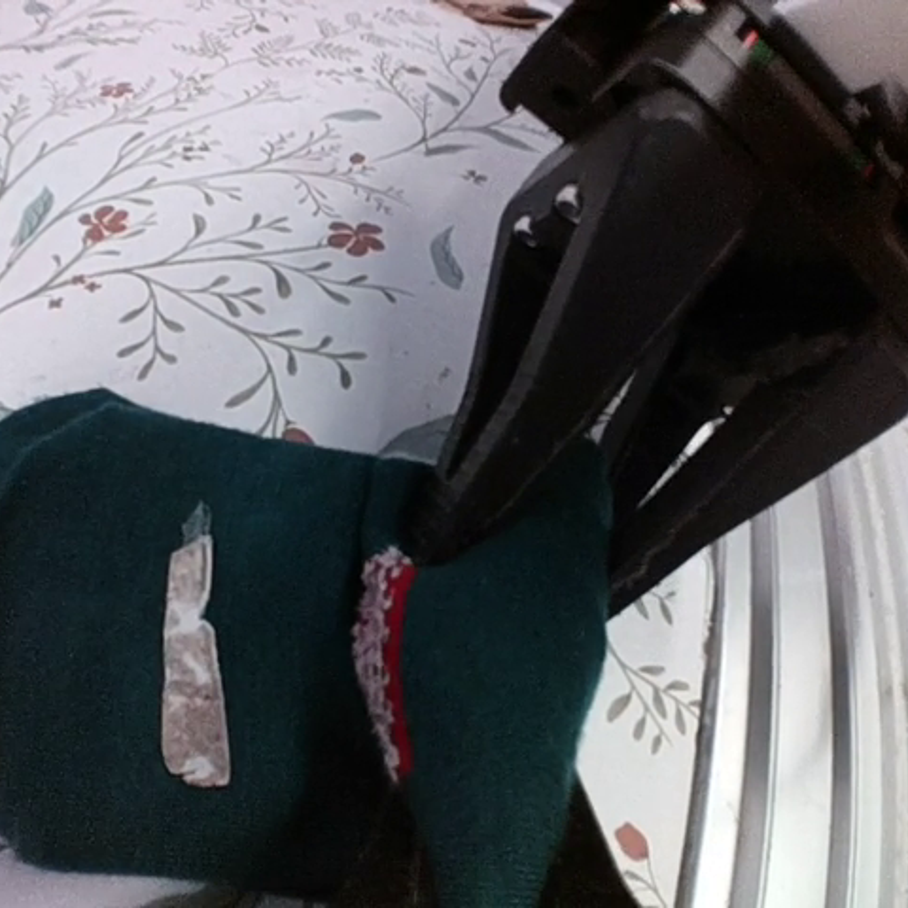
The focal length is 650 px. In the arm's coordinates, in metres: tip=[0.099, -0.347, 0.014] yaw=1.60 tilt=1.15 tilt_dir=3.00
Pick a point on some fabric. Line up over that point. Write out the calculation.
Fabric: at (471, 852)
Spot straight below the gripper: (486, 771)
Gap right in the image ≈ -0.011 m
Gap up in the image ≈ -0.015 m
Image right, in the arm's axes = (cos(yaw), sin(yaw)) = (cos(1.60), sin(1.60)) = (-0.029, 1.000)
Image up, in the arm's axes = (-sin(yaw), cos(yaw)) = (-1.000, -0.029)
Move = gap right × image right + gap up × image up = -0.011 × (-0.029, 1.000) + (-0.015) × (-1.000, -0.029) = (0.015, -0.011) m
Goal = tip + move = (0.099, -0.347) + (0.015, -0.011) = (0.114, -0.358) m
Length of the move = √(0.015² + (-0.011)²) = 0.019 m
Lined up before moving (within 0.02 m)? 0.019 < 0.02, so yes
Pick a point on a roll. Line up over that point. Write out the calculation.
Roll: at (131, 646)
Spot straight below the gripper: (486, 771)
Gap right in the image ≈ -0.059 m
Gap up in the image ≈ 0.013 m
Image right, in the arm's axes = (cos(yaw), sin(yaw)) = (cos(1.60), sin(1.60)) = (-0.029, 1.000)
Image up, in the arm's axes = (-sin(yaw), cos(yaw)) = (-1.000, -0.029)
Move = gap right × image right + gap up × image up = -0.059 × (-0.029, 1.000) + 0.013 × (-1.000, -0.029) = (-0.011, -0.059) m
Goal = tip + move = (0.099, -0.347) + (-0.011, -0.059) = (0.088, -0.406) m
Length of the move = √((-0.011)² + (-0.059)²) = 0.060 m
Lined up before moving (within 0.02 m)? 0.060 ≥ 0.02, so no
